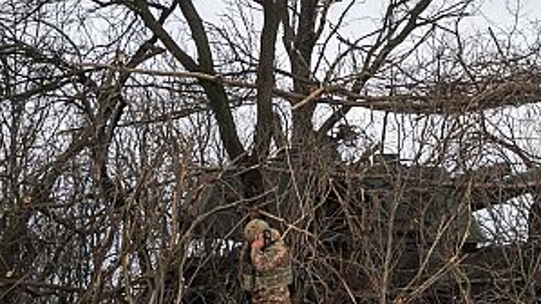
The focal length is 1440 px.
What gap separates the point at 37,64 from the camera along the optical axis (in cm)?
1868

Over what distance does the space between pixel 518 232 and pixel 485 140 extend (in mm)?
1021

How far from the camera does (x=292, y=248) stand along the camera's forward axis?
14577 millimetres

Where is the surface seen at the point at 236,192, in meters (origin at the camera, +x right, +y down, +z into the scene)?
(-0.36, 0.43, 15.43)

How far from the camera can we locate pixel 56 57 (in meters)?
18.7

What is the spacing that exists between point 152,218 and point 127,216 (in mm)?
251

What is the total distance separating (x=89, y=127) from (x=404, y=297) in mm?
3933

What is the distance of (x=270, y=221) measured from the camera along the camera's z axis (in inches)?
593

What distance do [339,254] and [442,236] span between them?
117cm

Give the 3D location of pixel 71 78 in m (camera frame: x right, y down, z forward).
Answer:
(-2.40, -0.89, 17.71)

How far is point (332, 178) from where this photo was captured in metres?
14.9

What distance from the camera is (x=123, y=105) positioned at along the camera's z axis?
52.9 feet

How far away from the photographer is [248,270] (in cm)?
1430

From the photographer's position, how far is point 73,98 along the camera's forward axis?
55.6ft

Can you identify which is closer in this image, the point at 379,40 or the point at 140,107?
the point at 140,107

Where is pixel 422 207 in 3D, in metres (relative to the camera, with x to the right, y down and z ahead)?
(1.54, 0.56, 14.59)

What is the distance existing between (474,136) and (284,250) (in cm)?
245

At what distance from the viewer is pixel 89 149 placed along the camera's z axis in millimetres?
15609

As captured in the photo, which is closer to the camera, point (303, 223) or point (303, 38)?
point (303, 223)

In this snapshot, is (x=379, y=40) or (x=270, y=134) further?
(x=379, y=40)

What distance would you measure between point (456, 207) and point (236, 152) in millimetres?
4034
